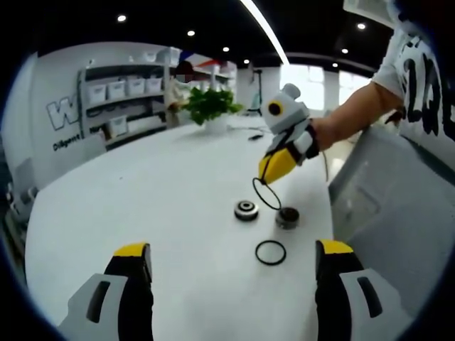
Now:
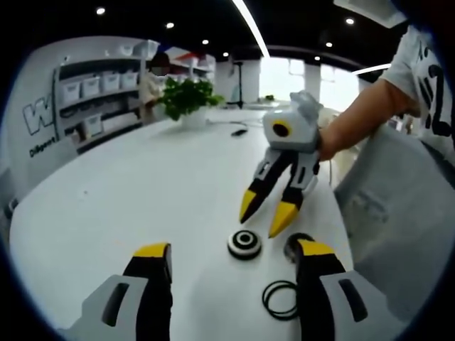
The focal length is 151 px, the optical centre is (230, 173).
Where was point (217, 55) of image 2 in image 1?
[238, 62]
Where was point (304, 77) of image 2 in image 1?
[323, 84]
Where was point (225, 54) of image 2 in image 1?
[246, 61]
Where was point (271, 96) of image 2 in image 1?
hidden
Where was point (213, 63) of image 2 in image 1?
[235, 70]
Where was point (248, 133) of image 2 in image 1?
[263, 138]
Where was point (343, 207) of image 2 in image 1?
[335, 198]
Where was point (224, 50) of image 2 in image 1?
[244, 57]
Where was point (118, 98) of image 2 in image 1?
[143, 102]
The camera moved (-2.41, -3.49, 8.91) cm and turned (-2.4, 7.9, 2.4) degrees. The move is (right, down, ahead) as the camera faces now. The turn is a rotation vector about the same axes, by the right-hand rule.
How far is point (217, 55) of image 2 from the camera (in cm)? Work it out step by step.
Same point in image 1: (238, 62)
Lens distortion: too large to triangulate
Estimated depth ≈ 394.3 cm
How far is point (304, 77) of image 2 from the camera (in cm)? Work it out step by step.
Same point in image 1: (323, 84)
Lens distortion: too large to triangulate
Estimated depth ≈ 373.7 cm
